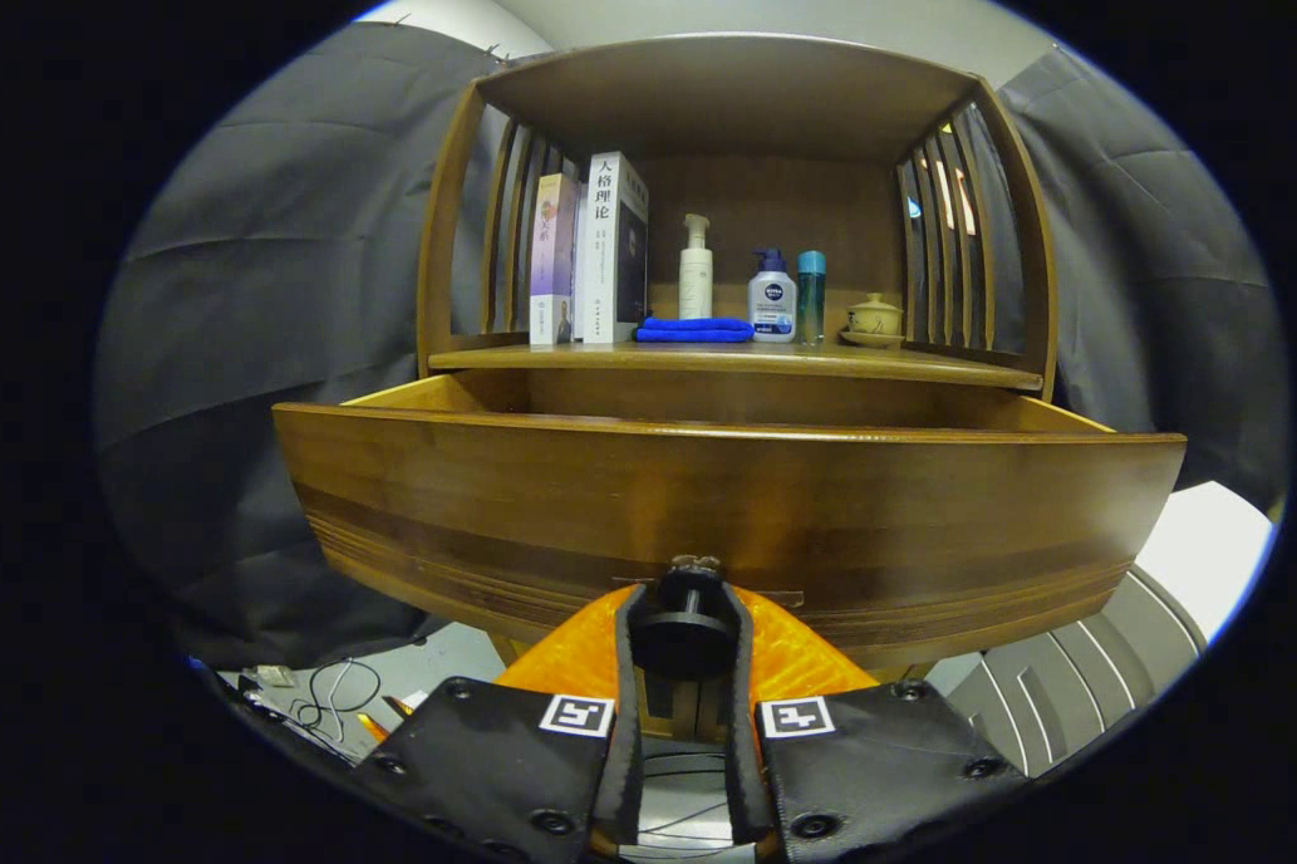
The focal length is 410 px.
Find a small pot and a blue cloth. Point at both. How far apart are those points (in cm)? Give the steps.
Small pot: pixel (871, 315), depth ≈ 48.2 cm
Blue cloth: pixel (705, 328), depth ≈ 46.1 cm
Offset in the image plane ≈ 22.1 cm
Depth offset = 48.2 − 46.1 = 2.1 cm
Straight-line distance = √(offset in the image plane² + depth offset²) = √(22.1² + 2.1²) = 22.2 cm
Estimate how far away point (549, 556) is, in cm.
15.3
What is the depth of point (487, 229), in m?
0.373
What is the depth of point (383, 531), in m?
0.166
